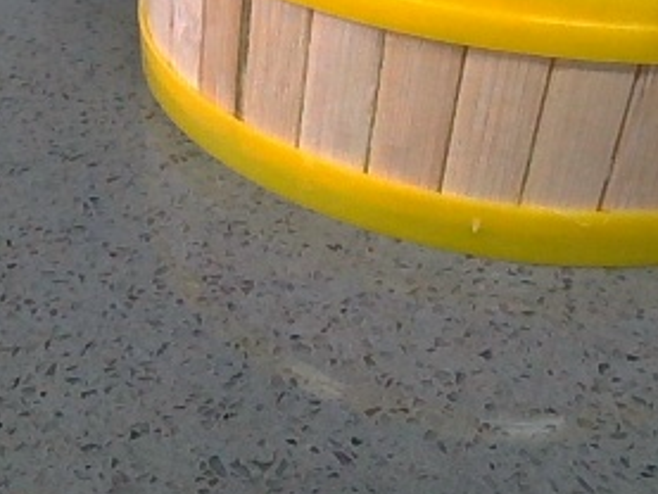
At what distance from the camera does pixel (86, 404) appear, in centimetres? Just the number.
17.8
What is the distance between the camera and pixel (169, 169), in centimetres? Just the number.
24.3
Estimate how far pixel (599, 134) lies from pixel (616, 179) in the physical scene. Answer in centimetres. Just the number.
1.3
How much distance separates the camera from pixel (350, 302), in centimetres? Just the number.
21.0
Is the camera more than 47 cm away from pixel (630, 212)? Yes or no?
No
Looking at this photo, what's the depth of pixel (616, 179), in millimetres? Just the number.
215
